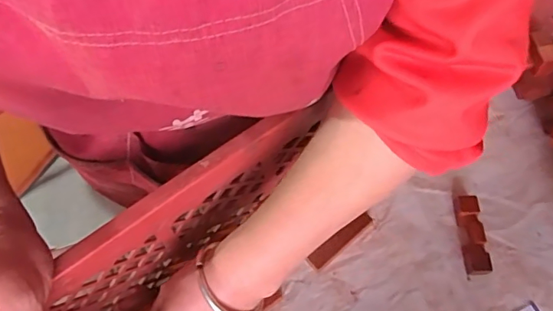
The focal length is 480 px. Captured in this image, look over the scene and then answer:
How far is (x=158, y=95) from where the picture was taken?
0.236m

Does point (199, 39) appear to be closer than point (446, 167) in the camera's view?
Yes

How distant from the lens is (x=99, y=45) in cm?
20.2

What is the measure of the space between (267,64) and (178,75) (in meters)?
0.044

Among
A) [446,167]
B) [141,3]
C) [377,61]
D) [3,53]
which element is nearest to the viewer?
[141,3]

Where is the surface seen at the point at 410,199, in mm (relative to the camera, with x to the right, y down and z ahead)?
(150, 49, 532)

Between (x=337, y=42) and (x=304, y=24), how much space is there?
0.085 feet

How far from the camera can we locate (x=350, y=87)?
12.06 inches

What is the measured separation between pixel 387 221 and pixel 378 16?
331 mm

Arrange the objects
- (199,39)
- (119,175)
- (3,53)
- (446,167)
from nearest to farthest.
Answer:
(199,39)
(3,53)
(446,167)
(119,175)

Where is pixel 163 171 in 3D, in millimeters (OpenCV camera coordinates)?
(-102, 14, 438)

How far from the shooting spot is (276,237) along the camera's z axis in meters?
0.351

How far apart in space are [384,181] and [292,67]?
0.121 meters

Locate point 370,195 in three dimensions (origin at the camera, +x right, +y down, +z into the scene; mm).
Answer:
(65, 28, 332)

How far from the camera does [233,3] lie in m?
0.196

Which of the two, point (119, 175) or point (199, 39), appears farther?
point (119, 175)

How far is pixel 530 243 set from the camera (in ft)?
1.683

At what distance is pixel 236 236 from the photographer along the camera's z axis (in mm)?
363

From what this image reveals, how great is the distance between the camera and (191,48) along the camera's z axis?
0.209m

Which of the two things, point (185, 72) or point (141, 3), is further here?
point (185, 72)

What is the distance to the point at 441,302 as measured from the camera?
1.605 ft
